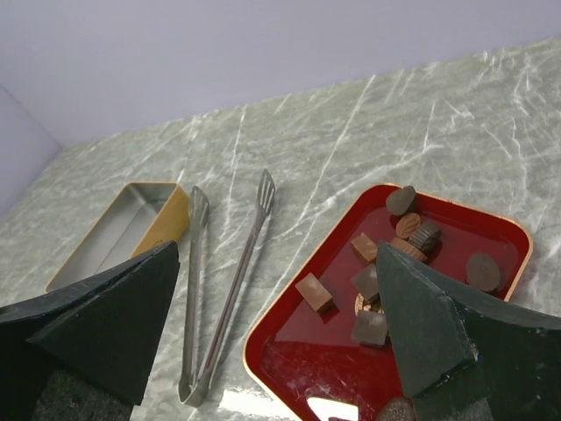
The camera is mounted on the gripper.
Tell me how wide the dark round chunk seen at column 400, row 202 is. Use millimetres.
31 mm.
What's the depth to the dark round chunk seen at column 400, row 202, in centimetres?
34.7 cm.
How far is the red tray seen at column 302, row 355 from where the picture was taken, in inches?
12.1 in.
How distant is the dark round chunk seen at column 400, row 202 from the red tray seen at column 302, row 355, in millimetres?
175 mm.
